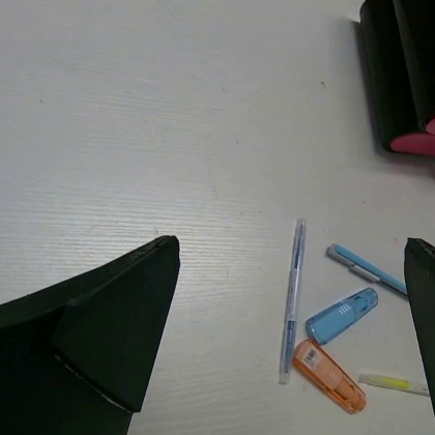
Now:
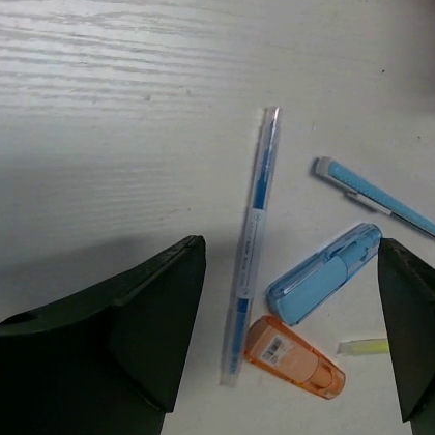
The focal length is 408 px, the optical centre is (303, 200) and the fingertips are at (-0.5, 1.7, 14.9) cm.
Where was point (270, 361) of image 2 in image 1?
[309, 365]
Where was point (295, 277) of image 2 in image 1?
[322, 312]
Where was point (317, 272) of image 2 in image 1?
[335, 311]
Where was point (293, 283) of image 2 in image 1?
[320, 315]
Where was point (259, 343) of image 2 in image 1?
[301, 350]
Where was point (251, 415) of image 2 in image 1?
[299, 412]
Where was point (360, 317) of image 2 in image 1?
[371, 355]
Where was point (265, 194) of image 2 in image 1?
[299, 259]
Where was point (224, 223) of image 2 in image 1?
[278, 277]
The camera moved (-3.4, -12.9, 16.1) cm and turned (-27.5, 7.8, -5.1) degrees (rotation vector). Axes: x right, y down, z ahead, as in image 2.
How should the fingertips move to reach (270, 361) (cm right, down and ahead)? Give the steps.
Match in image 1: (309, 365)
Lens distortion: small
With the camera's turn undone = (309, 365) rotated by (27.5, -7.8, 5.1) degrees = (248, 159)
Parallax in y = 159 − 361 = -202 px
Pixels from centre = 159 − 200 = -41 px
Depth = (focal length × move down − pixels from centre × move ahead) ÷ parallax = (408 × (-12.9) − (-41) × 16.1) ÷ (-202) = (-5263.2 − (-660.1)) ÷ (-202) = -4603.1 ÷ (-202) = 22.8 cm
Right of the camera = (x − centre x) × depth ÷ focal length = (270 − 303) × 22.8 ÷ 408 = -1.8 cm
Down from the camera = (y − centre y) × depth ÷ focal length = (361 − 200) × 22.8 ÷ 408 = 9.0 cm
Offset = (right, down, depth) − fingertips = (-1.8, 9.0, 22.8) − (-0.5, 1.7, 14.9) = (-1.3, 7.3, 7.9) cm
If I closed now, would that point be between the fingertips? no
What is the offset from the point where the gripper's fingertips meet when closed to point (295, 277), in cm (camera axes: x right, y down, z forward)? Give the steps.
Match in image 1: (322, 312)
Lens distortion: small
With the camera's turn undone = (322, 312) rotated by (27.5, -7.8, 5.1) degrees = (264, 111)
Parallax in y = 111 − 277 = -166 px
Pixels from centre = 111 − 200 = -89 px
Depth = (focal length × move down − pixels from centre × move ahead) ÷ parallax = (408 × (-12.9) − (-89) × 16.1) ÷ (-166) = (-5263.2 − (-1432.9)) ÷ (-166) = -3830.3 ÷ (-166) = 23.1 cm
Right of the camera = (x − centre x) × depth ÷ focal length = (295 − 303) × 23.1 ÷ 408 = -0.5 cm
Down from the camera = (y − centre y) × depth ÷ focal length = (277 − 200) × 23.1 ÷ 408 = 4.4 cm
Offset = (right, down, depth) − fingertips = (-0.5, 4.4, 23.1) − (-0.5, 1.7, 14.9) = (0.0, 2.7, 8.2) cm
If I closed now, would that point be between the fingertips? no
